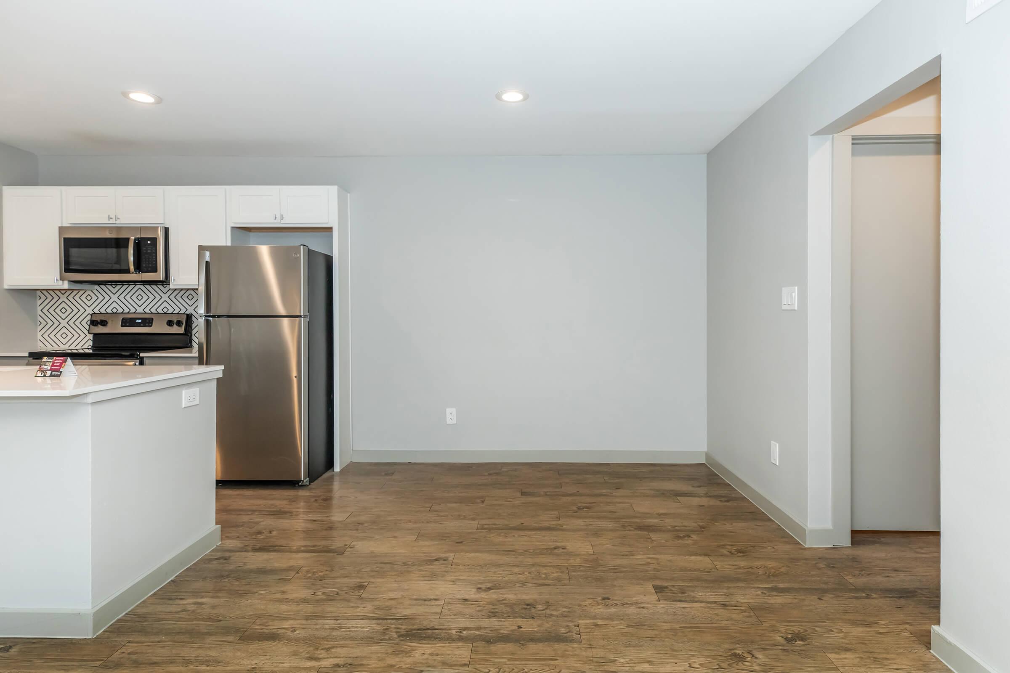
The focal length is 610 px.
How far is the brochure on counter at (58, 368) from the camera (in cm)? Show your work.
Opposite edges: (35, 373), (77, 372)
Physical size ≈ 16.2 cm
Size in pixels = sqrt((77 - 35)^2 + (373 - 372)^2) = 42 px
Distance = focal length * physical size / size in pixels = 610 * 16.2 / 42 = 235.3 cm
